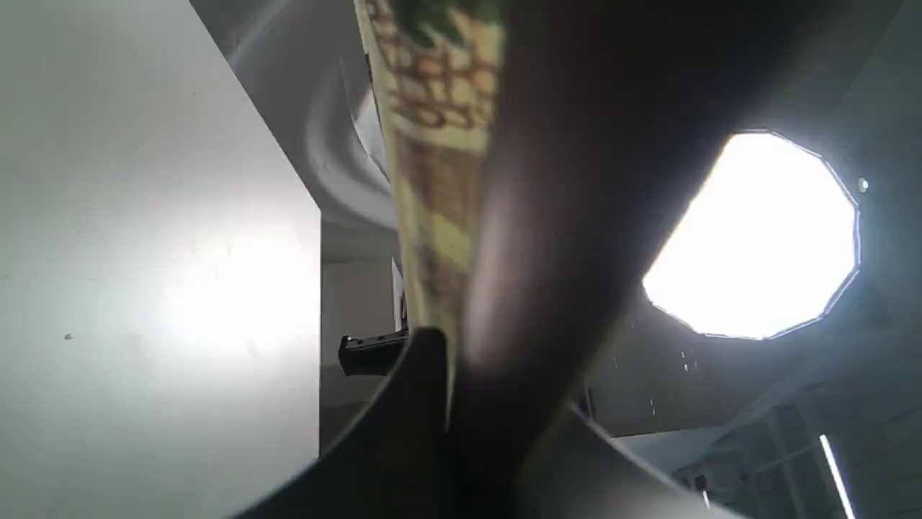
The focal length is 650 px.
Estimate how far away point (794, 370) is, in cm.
469.8
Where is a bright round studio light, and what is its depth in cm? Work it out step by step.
Position in the image: (753, 267)
Edges: (713, 333), (821, 158)
Size in the image = √((821 - 713)² + (333 - 158)²) = 206 px
Physical size ≈ 96.5 cm
Depth = focal length × physical size / size in the image = 650 × 96.5 / 206 = 304.5 cm
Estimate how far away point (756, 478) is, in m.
5.396
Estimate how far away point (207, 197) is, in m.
0.519
